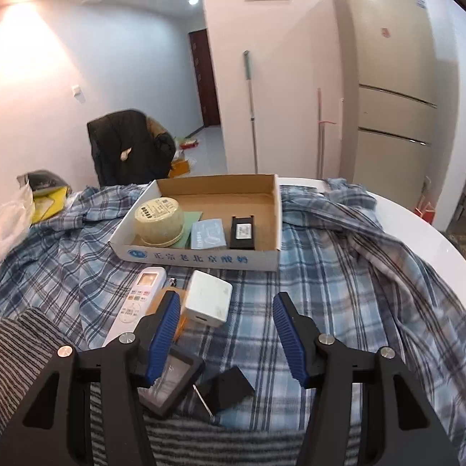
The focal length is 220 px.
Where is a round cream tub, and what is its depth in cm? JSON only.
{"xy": [160, 220], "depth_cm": 28.1}
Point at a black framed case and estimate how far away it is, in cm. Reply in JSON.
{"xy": [168, 384], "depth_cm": 17.4}
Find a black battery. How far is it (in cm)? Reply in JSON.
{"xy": [242, 232], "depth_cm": 30.5}
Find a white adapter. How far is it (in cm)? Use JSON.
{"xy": [208, 298], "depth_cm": 21.8}
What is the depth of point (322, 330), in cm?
20.0
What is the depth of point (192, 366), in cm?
17.1
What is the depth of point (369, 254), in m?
0.235
